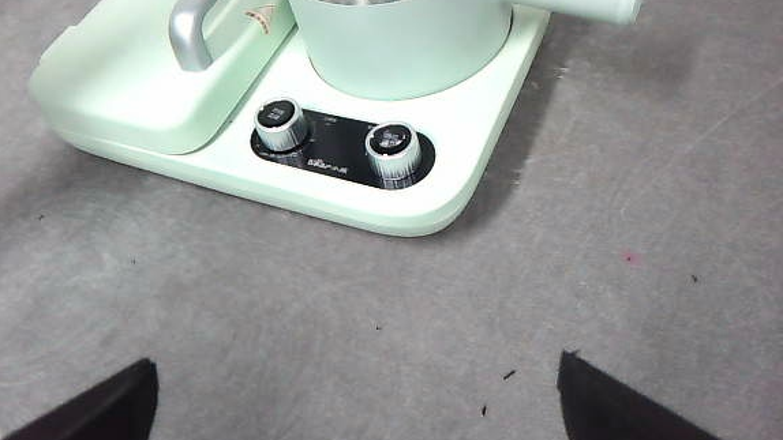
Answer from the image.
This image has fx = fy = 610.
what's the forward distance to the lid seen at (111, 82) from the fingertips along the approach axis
Still 14.0 inches.
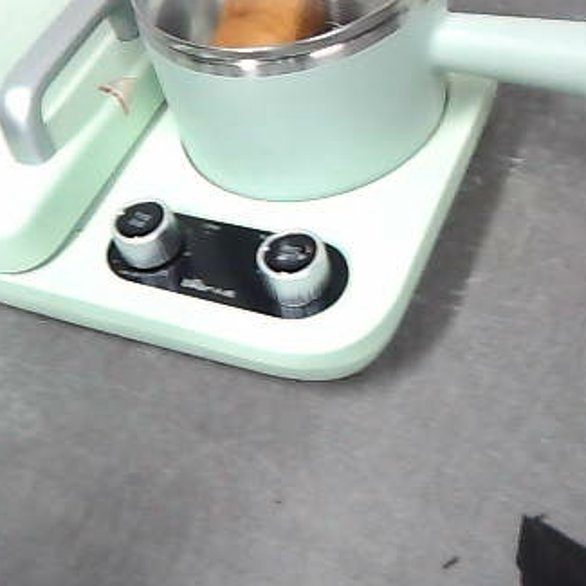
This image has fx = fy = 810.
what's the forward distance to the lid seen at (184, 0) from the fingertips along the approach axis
Still 14.1 inches.
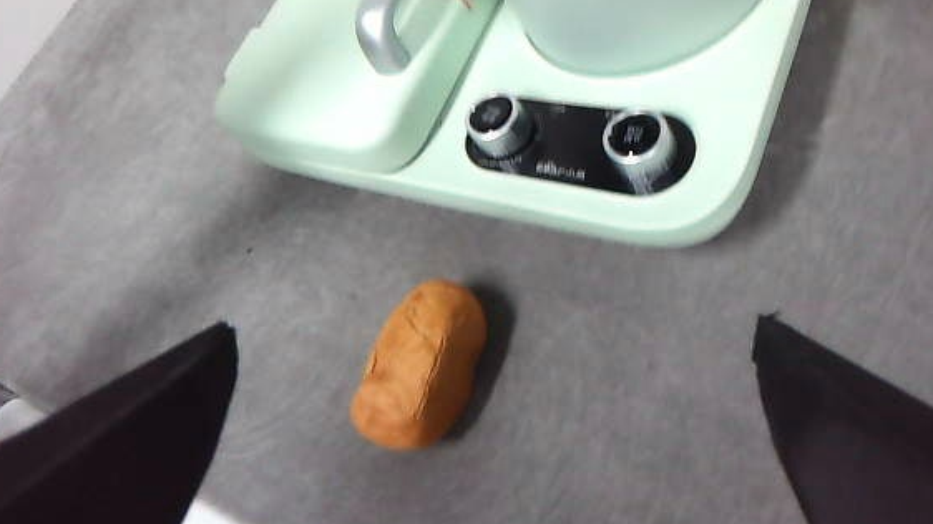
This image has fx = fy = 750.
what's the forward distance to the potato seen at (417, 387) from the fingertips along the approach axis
Still 8.1 inches.
